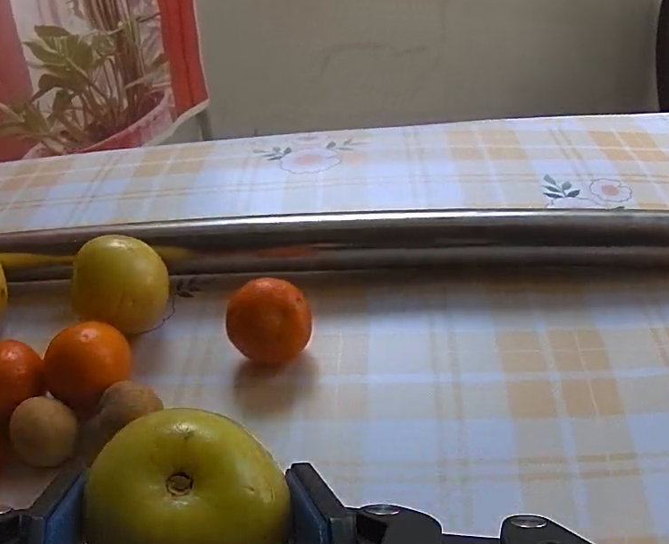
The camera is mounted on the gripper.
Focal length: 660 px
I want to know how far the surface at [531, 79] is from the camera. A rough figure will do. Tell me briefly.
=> Close to 138 cm.
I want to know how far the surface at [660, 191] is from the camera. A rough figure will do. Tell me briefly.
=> Close to 37 cm.
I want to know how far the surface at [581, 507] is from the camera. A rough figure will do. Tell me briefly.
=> Close to 21 cm.
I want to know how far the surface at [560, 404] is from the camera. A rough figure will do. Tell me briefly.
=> Close to 25 cm.
